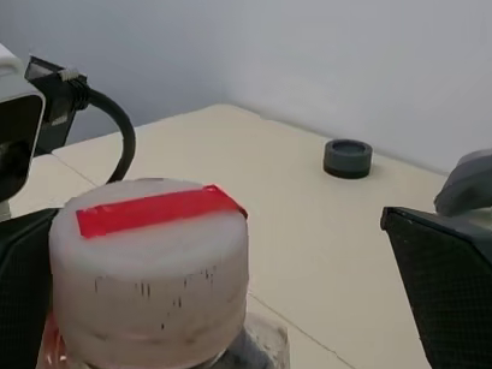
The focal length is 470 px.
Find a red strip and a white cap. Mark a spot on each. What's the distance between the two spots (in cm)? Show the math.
Red strip: pixel (128, 214), depth: about 8.8 cm
White cap: pixel (152, 297), depth: about 8.7 cm
Gap across the image: about 1.6 cm
Depth gap = 8.8 - 8.7 = 0.1 cm
Distance = sqrt(gap across the image^2 + depth gap^2) = sqrt(1.6^2 + 0.1^2) = 1.6 cm
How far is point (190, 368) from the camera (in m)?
0.10
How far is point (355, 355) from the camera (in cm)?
36.0
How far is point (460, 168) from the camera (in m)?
0.50
